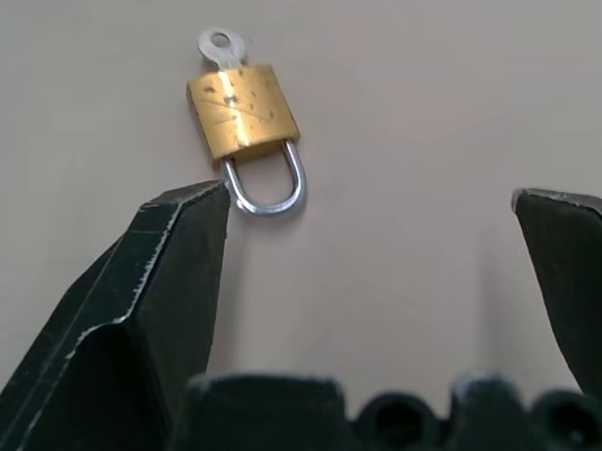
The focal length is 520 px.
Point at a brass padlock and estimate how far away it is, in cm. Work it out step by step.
Location: (245, 119)
Endpoints: (205, 139), (287, 104)
Span in the image = sqrt((287 - 205)^2 + (139 - 104)^2) = 89 px
Real span ≈ 2.5 cm
Distance = focal length * real span / span in the image = 520 * 2.5 / 89 = 14.6 cm
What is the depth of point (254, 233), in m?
0.128
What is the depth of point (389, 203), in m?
0.140
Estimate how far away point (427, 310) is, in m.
0.129
